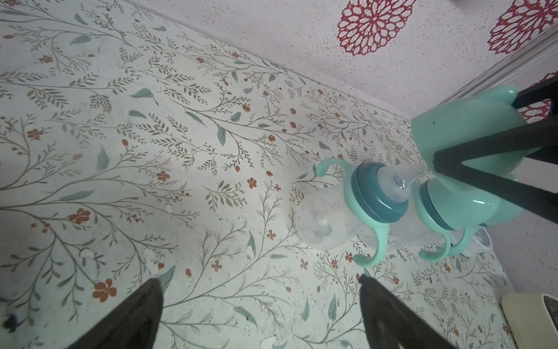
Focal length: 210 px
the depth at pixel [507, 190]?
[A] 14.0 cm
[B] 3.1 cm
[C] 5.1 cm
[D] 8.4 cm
A
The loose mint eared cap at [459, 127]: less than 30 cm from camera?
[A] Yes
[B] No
A
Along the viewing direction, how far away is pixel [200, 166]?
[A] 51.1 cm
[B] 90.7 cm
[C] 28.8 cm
C
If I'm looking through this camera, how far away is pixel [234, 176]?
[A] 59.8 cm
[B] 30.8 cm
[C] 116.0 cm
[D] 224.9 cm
B
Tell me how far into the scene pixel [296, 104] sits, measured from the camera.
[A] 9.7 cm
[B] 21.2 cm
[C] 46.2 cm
C
